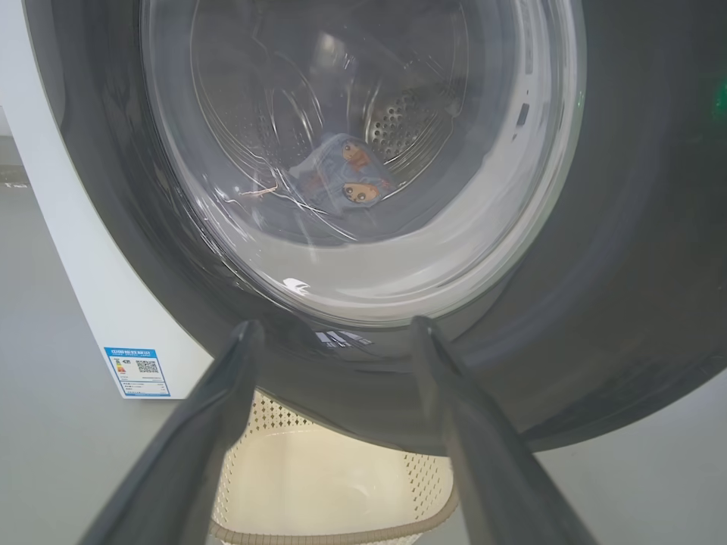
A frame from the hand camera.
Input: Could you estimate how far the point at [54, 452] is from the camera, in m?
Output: ~0.465 m.
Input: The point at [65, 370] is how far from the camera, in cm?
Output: ~56.9 cm.
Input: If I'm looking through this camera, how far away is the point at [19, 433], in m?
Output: ~0.477 m.
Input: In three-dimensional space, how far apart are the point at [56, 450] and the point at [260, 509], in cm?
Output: ~29.5 cm.
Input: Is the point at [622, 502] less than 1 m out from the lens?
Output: Yes.
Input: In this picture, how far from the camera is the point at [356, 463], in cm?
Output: ~52.0 cm.
